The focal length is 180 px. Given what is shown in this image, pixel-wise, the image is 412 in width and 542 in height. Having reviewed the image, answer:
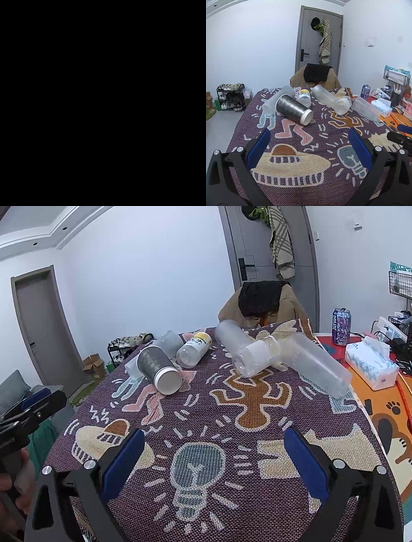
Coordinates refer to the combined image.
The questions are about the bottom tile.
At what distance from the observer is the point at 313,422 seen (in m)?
0.239

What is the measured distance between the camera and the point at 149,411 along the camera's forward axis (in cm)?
35.4

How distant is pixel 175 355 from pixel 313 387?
1.297 ft

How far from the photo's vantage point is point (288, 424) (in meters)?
0.253

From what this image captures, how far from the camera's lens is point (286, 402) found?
0.965 feet

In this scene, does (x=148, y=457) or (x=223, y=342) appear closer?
(x=148, y=457)

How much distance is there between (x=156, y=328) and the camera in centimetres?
199.5

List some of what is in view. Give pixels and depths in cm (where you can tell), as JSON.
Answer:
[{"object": "worktop", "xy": [242, 482], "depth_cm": 19.2}, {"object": "drink can", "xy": [341, 326], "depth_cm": 40.4}, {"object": "tissue pack", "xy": [371, 366]}]

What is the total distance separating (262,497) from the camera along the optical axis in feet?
0.544

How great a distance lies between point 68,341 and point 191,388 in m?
2.771

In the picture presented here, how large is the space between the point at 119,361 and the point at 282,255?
2204mm

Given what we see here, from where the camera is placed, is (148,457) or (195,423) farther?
(195,423)

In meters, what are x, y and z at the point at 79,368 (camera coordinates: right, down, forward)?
(-2.079, -0.103, 2.353)

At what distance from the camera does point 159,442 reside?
0.277 meters

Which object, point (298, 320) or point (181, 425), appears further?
point (298, 320)

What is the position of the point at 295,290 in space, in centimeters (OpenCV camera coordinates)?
(89.9, -85.1, 147.7)

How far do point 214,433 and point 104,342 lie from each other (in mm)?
2518

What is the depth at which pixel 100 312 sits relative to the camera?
6.523ft
